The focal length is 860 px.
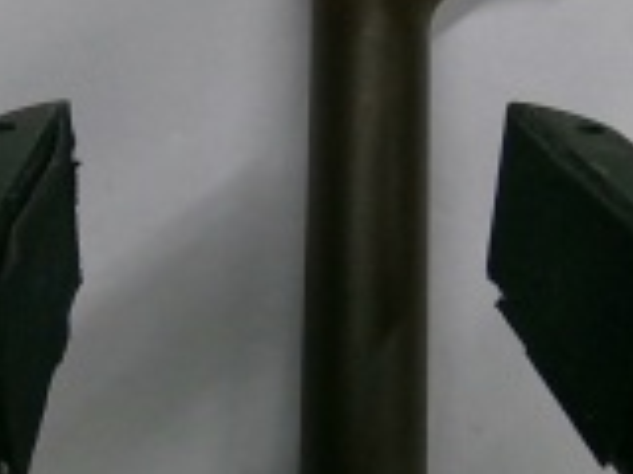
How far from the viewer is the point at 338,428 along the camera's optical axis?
12.7 centimetres

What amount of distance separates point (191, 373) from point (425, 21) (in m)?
0.068

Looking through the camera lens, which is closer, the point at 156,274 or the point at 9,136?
the point at 9,136

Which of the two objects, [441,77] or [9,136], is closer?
[9,136]

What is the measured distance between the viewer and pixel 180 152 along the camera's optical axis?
14.2 cm

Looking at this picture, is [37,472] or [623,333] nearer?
[623,333]

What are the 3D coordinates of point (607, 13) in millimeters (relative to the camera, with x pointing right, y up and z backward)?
(49, 39, -150)

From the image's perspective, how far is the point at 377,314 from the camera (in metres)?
0.130

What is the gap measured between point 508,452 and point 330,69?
0.225 ft

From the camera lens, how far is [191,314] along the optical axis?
0.142 metres

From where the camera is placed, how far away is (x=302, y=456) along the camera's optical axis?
0.133 meters

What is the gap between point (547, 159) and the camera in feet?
0.303

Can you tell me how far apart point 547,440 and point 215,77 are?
8.1cm

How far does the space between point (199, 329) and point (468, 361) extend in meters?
0.044

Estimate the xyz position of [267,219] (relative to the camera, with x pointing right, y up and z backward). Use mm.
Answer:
(-9, 3, -143)

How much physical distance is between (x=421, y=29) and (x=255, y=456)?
0.242 ft

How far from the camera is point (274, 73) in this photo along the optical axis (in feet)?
0.474

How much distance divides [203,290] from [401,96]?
4.5 cm

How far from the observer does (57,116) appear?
10.0 centimetres

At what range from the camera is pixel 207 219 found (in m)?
0.143

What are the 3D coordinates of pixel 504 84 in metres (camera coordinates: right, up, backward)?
(0.031, 0.026, -0.148)
